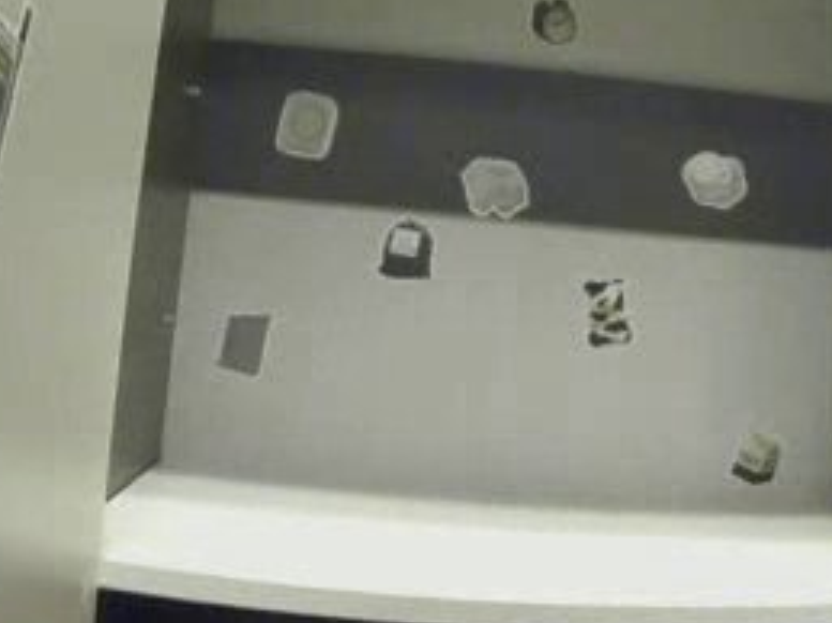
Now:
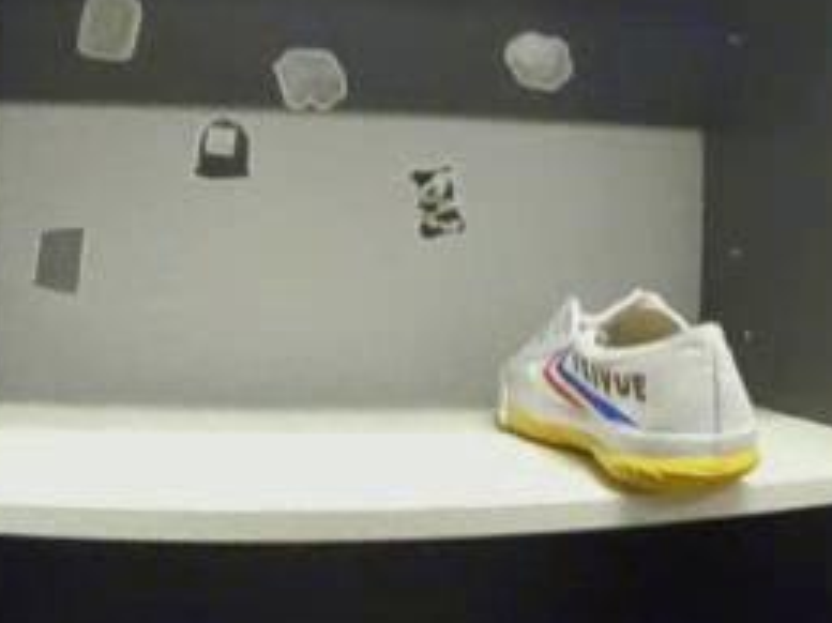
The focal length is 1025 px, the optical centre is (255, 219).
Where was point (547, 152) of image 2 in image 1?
[717, 269]
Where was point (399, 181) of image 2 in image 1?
[573, 290]
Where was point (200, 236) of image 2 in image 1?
[378, 331]
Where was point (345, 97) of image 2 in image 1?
[526, 207]
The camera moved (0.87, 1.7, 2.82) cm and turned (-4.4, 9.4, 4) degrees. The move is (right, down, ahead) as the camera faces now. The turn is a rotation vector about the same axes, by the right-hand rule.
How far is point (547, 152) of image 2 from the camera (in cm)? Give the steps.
Same point in image 1: (717, 269)
Lens distortion: too large to triangulate
Depth ≈ 65.1 cm
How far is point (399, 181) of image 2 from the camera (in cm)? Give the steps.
Same point in image 1: (573, 290)
Lens distortion: too large to triangulate
Depth ≈ 64.0 cm
